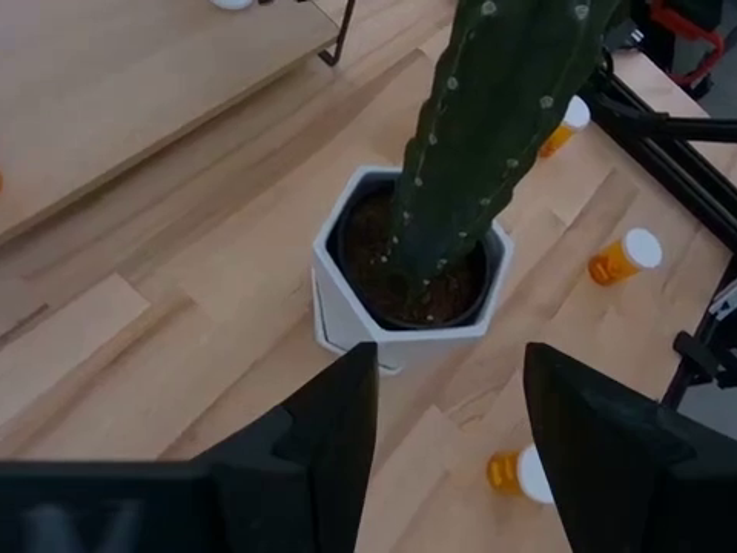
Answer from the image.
What depth would a depth sensor at the camera report for the surface at x=571, y=192, in cm? Reply in plain English. Approximately 58.3 cm.
How far away from the viewer does the surface at x=215, y=92 sit, in cm? Reply in plain English. Close to 45.8 cm.
Which one's nearer, the surface at x=636, y=438 or the surface at x=315, y=346? Reply in plain English. It's the surface at x=636, y=438.
